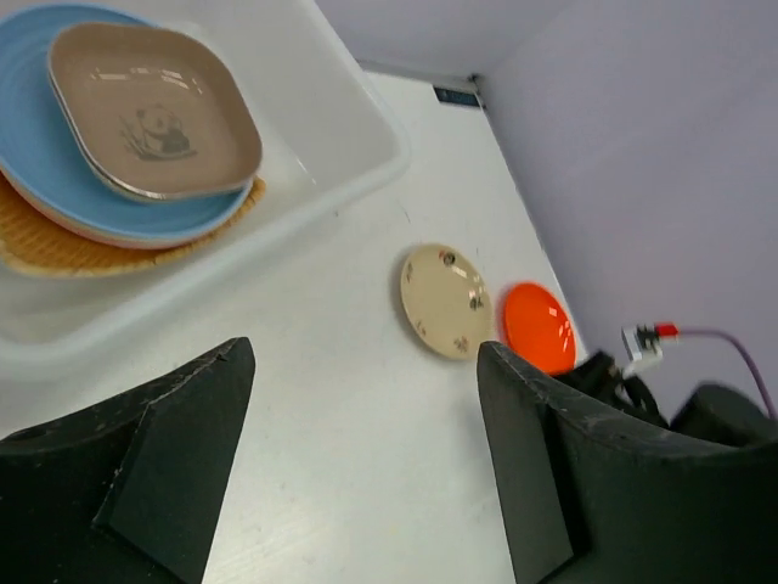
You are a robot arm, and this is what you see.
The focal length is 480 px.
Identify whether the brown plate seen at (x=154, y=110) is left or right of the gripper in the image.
left

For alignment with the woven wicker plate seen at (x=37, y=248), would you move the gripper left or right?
left

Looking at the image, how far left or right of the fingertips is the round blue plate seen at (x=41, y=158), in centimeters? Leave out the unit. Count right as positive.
-23.1

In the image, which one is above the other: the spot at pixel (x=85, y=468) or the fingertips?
the fingertips

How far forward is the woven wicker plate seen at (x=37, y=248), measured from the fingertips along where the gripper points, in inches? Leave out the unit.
5.6

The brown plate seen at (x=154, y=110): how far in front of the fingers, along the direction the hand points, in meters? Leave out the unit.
0.277

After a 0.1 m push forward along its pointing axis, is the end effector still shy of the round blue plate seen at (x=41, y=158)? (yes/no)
yes

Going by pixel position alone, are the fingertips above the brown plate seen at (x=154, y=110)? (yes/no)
no

